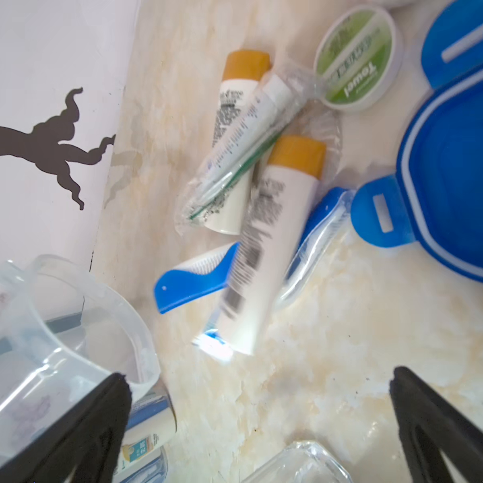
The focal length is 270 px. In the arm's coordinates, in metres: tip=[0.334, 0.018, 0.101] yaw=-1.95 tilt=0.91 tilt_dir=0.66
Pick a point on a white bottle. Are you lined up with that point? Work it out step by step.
White bottle: at (273, 227)
Going straight down, the gripper lands at: (378, 322)
Offset right in the picture ≈ -0.049 m
Offset up in the picture ≈ 0.050 m
Picture right, in the arm's axes = (cos(yaw), sin(yaw)) = (cos(-1.95), sin(-1.95)) = (-0.370, -0.929)
Picture up, in the arm's axes = (-sin(yaw), cos(yaw)) = (0.929, -0.370)
Move = offset right × picture right + offset up × picture up = -0.049 × (-0.370, -0.929) + 0.050 × (0.929, -0.370) = (0.065, 0.027) m
Goal = tip + move = (0.334, 0.018) + (0.065, 0.027) = (0.399, 0.045) m
Distance to move = √(0.065² + 0.027²) = 0.070 m
Lined up (within 0.02 m)? 0.070 ≥ 0.02, so no
